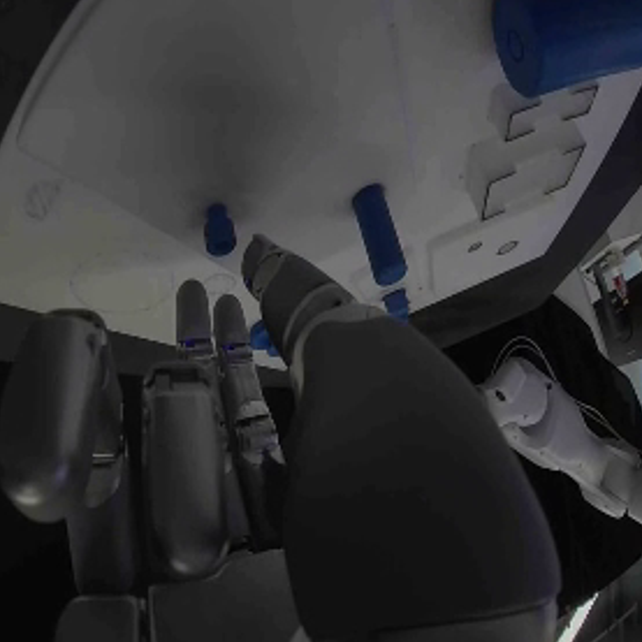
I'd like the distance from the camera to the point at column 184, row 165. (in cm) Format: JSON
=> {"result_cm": 9.9}
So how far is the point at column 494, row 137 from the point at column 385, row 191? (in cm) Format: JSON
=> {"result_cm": 6.6}
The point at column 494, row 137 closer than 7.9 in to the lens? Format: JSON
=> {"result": true}
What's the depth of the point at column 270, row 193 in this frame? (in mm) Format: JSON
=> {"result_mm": 127}
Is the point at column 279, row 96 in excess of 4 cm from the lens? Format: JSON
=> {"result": true}
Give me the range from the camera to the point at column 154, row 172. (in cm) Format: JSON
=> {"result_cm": 9.5}
